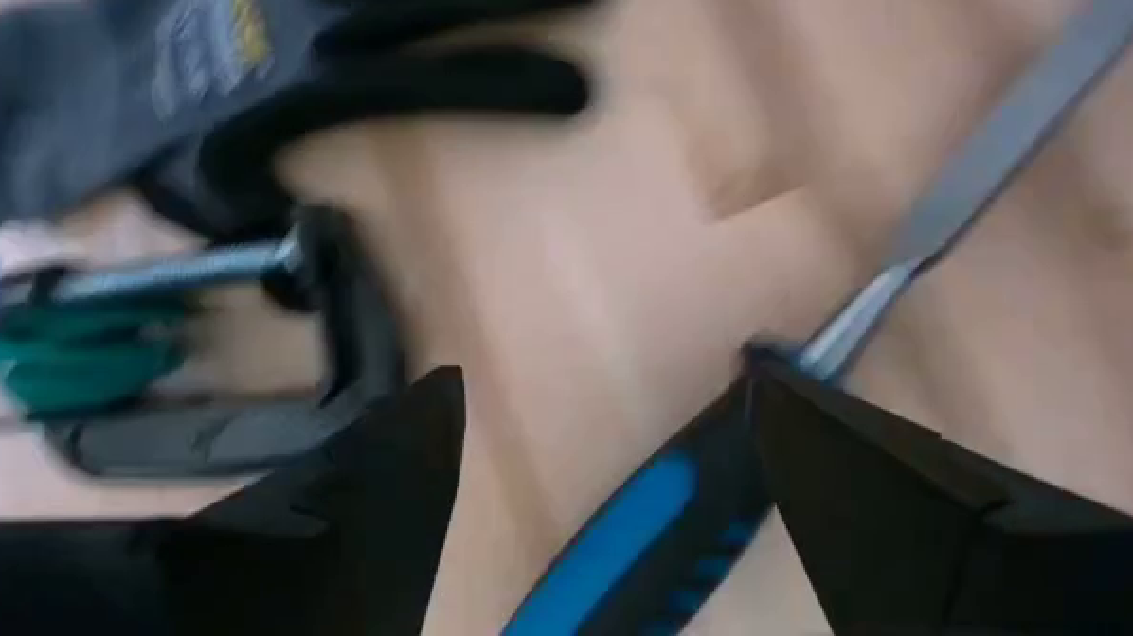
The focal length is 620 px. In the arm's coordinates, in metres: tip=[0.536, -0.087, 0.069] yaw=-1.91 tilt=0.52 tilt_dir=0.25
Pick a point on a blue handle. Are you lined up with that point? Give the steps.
Blue handle: at (633, 530)
Spot straight below the gripper: (655, 371)
Offset right in the picture ≈ -0.001 m
Offset up in the picture ≈ -0.035 m
Picture right, in the arm's axes = (cos(yaw), sin(yaw)) = (cos(-1.91), sin(-1.91)) = (-0.333, -0.943)
Picture up, in the arm's axes = (-sin(yaw), cos(yaw)) = (0.943, -0.333)
Move = offset right * picture right + offset up * picture up = -0.001 * (-0.333, -0.943) + (-0.035) * (0.943, -0.333) = (-0.033, 0.013) m
New position = tip + move = (0.536, -0.087) + (-0.033, 0.013) = (0.503, -0.074) m
Length of the move = sqrt((-0.033)^2 + 0.013^2) = 0.035 m
Lined up (within 0.02 m)? 0.035 >= 0.02, so no
